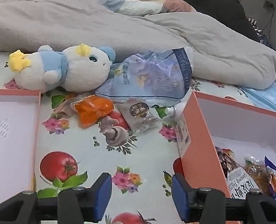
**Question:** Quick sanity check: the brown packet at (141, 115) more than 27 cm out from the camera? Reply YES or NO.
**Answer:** YES

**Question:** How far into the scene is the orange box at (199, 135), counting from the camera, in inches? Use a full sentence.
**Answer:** The z-distance from the camera to the orange box at (199, 135) is 15.8 in.

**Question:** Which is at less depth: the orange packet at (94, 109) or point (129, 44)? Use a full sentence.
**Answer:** In the comparison between the orange packet at (94, 109) and point (129, 44), the closer to the camera is the orange packet at (94, 109).

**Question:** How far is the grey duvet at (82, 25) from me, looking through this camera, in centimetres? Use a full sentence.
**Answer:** From the viewpoint of this photo, the grey duvet at (82, 25) is 67.5 cm away.

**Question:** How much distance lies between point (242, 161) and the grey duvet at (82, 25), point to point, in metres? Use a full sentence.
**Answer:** In the real scene, point (242, 161) and the grey duvet at (82, 25) are separated by 0.609 m, point to point.

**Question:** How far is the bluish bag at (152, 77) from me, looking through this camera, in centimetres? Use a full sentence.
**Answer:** Looking through the camera, the bluish bag at (152, 77) is about 56.8 cm away.

